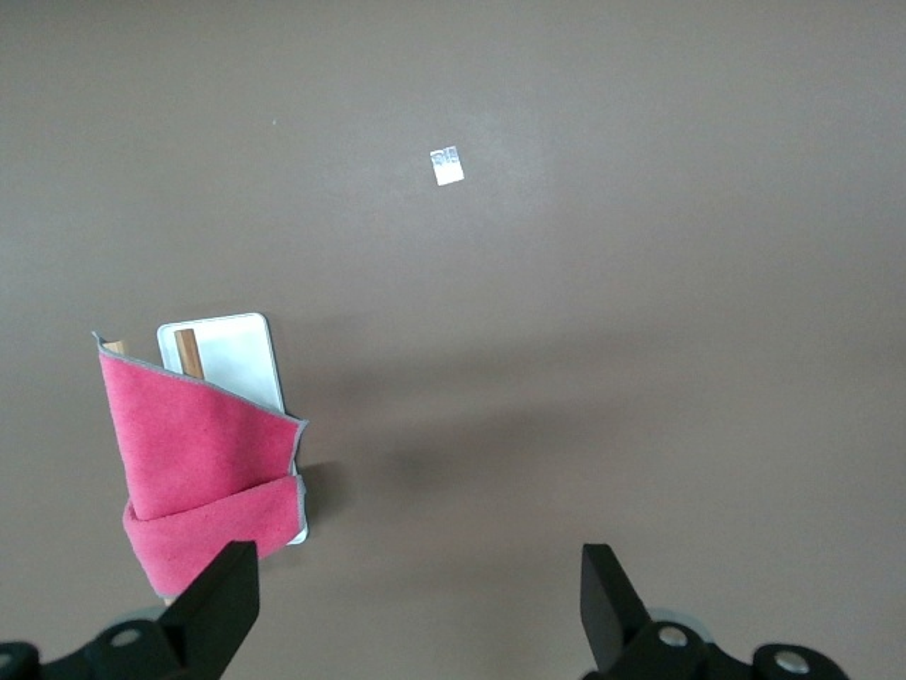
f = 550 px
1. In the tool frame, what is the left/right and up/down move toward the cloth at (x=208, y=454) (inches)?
Go 7.4 in left and 1.8 in down.
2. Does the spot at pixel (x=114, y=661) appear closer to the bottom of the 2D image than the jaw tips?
Yes.
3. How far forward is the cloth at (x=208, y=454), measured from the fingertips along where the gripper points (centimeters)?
I'd say 26.6 cm.
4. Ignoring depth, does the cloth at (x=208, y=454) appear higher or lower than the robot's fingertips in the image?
In the image, the cloth at (x=208, y=454) appears higher than the robot's fingertips.
